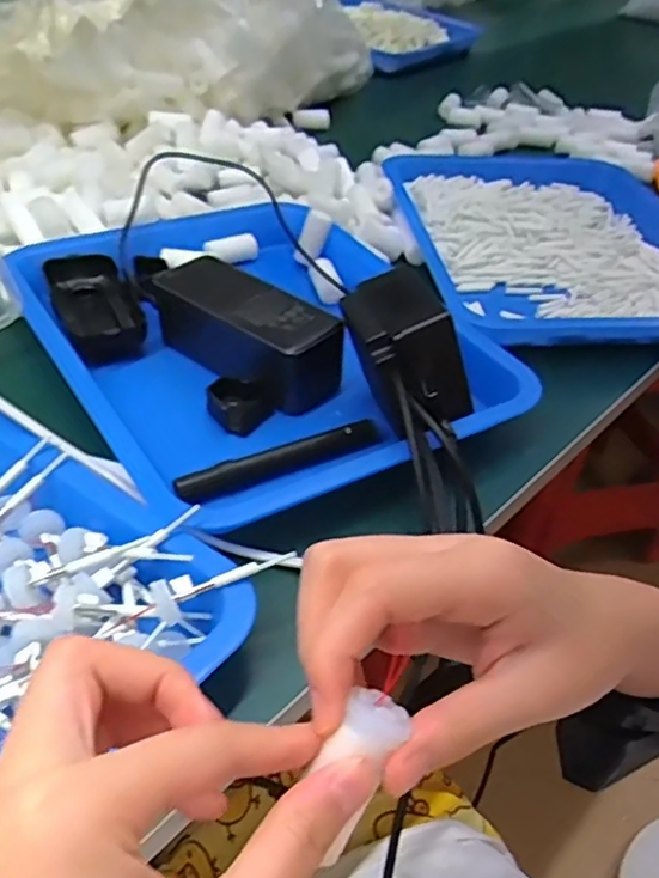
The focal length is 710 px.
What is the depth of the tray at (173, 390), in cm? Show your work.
Endpoints: (142, 495), (510, 353)
True size: about 26.3 cm
Size in pixels = sqrt((510 - 142)^2 + (495 - 353)^2) = 394 px
Distance from the camera = focal length * true size / size in pixels = 710 * 26.3 / 394 = 47.4 cm
